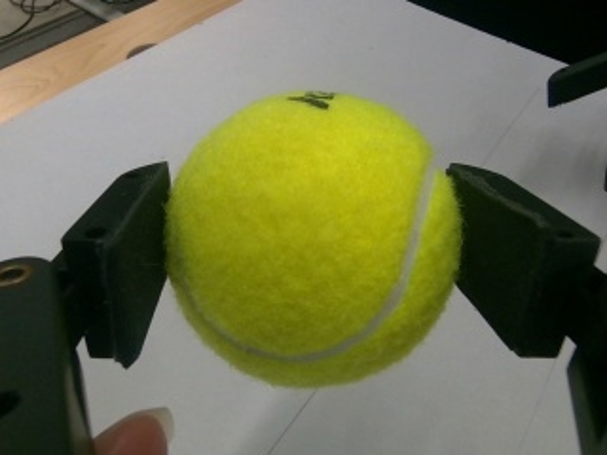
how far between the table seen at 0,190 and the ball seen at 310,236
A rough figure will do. Around 29 centimeters
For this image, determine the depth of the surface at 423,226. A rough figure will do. Around 7 centimeters
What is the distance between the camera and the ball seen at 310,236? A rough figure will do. Around 6 centimeters
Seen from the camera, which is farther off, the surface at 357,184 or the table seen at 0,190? The table seen at 0,190
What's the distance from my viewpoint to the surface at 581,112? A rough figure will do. Around 38 centimeters
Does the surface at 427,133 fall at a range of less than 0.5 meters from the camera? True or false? True
